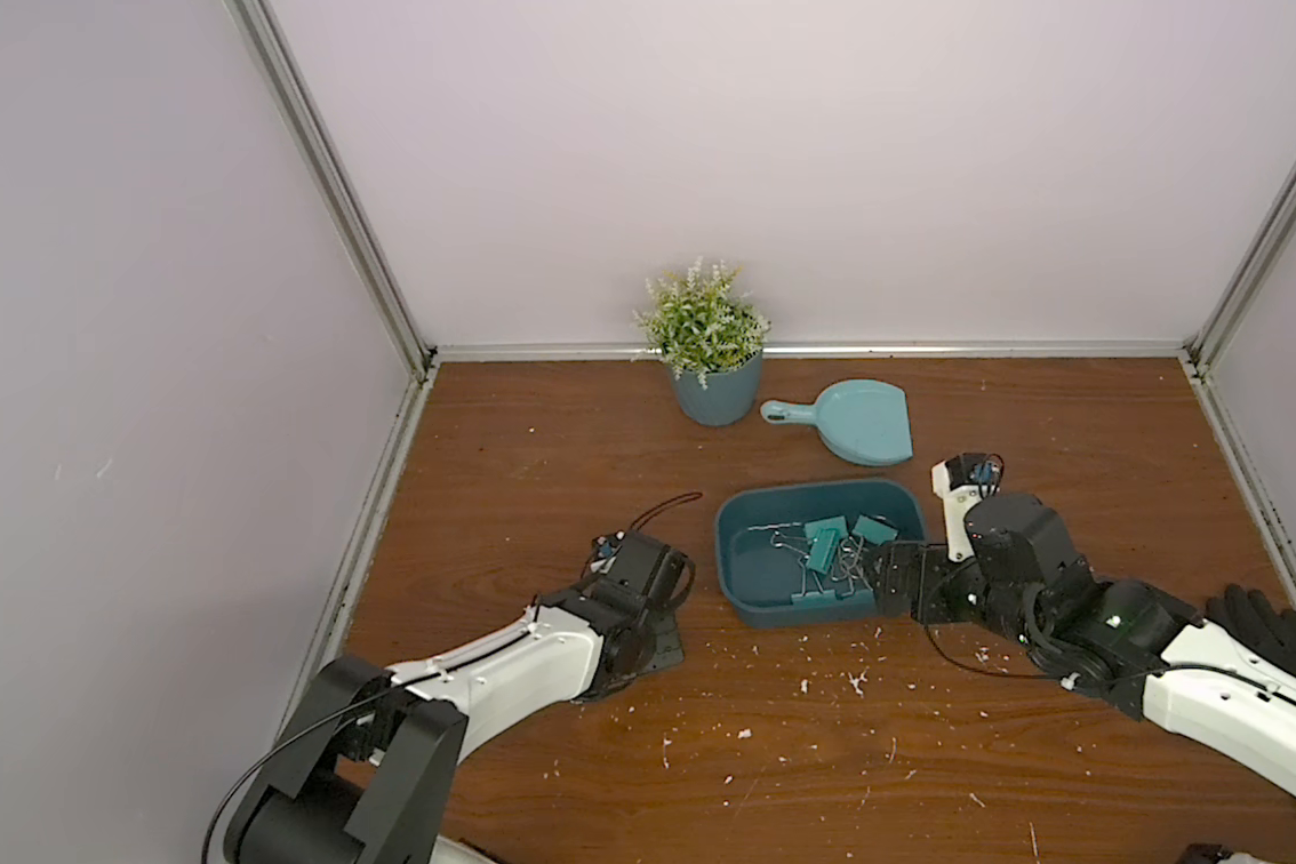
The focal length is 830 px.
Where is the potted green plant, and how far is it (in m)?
(700, 320), 1.029 m
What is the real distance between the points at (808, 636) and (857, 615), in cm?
6.2
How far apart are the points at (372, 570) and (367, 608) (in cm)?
5.1
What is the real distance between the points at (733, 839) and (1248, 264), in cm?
97.8
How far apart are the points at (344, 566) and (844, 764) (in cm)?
68.1
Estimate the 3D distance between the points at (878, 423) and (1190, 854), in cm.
61.4
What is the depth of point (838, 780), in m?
0.85
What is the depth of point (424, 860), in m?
0.47
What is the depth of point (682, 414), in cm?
115.6
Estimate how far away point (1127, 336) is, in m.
1.26
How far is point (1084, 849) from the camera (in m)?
0.80
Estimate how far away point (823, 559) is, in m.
0.98
